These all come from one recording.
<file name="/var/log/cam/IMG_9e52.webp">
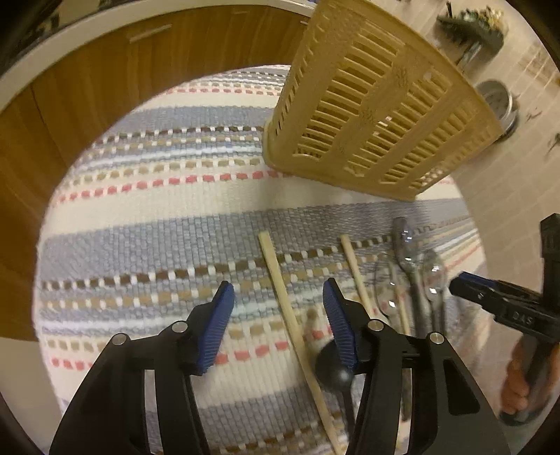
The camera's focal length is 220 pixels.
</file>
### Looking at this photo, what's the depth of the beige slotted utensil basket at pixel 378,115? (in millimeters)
112

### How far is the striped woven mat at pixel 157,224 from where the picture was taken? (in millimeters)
132

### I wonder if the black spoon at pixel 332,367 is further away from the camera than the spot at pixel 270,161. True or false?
false

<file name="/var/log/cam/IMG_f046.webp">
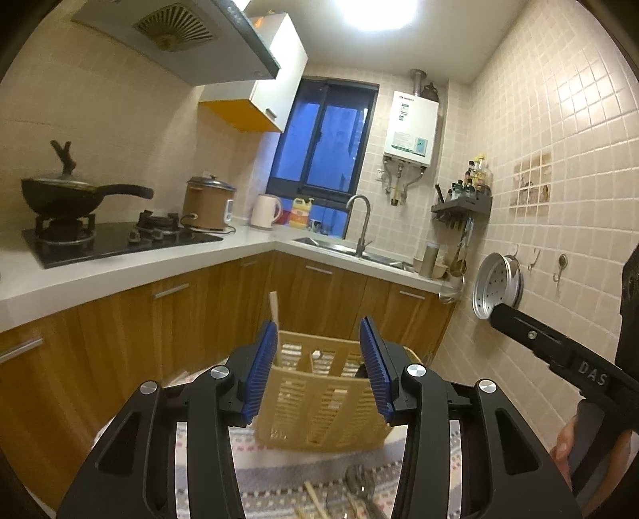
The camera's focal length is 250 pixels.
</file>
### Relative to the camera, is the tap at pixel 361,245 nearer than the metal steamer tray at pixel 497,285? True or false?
false

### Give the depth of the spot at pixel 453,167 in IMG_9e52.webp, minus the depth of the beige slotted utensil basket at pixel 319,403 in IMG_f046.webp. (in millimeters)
-73

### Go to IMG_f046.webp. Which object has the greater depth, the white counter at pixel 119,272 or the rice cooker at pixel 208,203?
rice cooker

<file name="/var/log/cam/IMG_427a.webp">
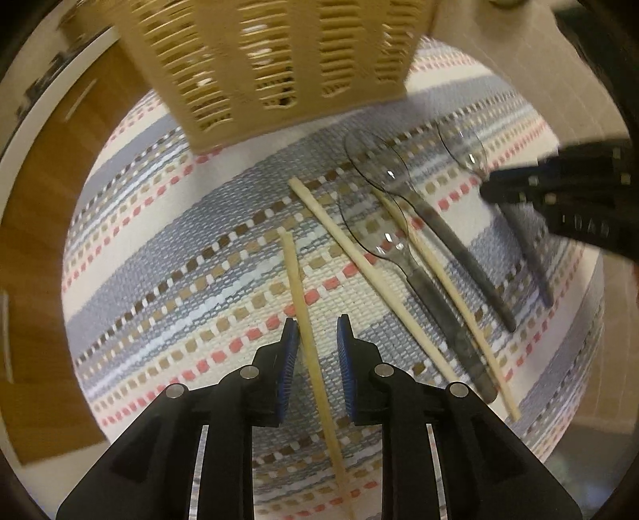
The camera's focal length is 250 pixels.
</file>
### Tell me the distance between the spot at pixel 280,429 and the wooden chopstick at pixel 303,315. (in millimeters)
71

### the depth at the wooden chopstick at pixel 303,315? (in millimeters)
132

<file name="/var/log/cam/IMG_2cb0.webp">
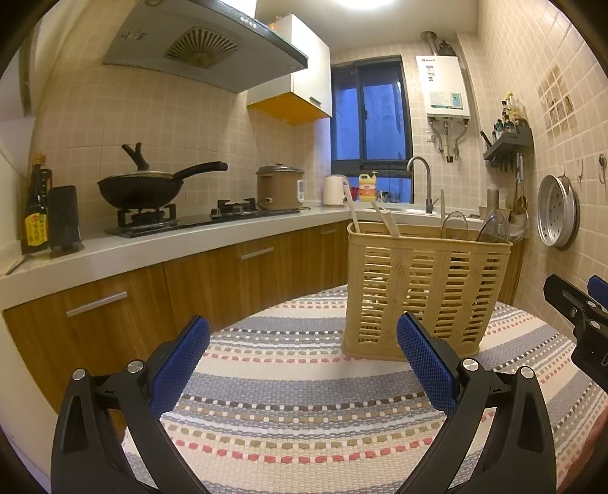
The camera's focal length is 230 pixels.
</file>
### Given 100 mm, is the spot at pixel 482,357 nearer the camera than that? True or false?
false

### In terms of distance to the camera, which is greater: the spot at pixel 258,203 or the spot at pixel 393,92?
spot at pixel 393,92

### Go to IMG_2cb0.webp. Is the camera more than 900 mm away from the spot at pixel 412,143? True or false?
true

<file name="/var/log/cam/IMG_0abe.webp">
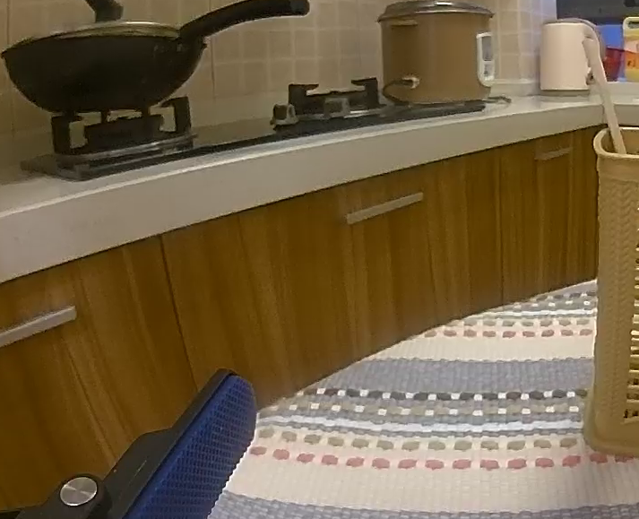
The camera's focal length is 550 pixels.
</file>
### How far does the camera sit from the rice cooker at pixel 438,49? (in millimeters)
1128

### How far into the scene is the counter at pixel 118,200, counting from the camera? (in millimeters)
460

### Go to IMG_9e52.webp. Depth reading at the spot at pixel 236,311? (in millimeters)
127

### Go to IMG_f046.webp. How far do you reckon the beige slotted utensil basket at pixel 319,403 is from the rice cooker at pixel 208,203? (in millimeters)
1077

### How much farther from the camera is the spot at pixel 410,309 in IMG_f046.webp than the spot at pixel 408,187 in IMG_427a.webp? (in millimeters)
1071

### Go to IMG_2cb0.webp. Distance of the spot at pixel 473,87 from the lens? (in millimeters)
1025

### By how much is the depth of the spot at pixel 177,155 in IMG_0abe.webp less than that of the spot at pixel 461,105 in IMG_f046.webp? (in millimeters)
730

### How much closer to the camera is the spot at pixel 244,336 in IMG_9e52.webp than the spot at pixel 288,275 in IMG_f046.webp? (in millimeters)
1181

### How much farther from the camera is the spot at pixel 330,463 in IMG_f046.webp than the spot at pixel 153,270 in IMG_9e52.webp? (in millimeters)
123

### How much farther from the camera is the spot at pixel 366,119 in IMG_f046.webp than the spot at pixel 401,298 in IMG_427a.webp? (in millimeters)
1565

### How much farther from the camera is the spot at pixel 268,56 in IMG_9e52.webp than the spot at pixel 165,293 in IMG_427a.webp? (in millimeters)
711

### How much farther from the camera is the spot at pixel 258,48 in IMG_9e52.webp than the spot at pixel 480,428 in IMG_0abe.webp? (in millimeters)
542

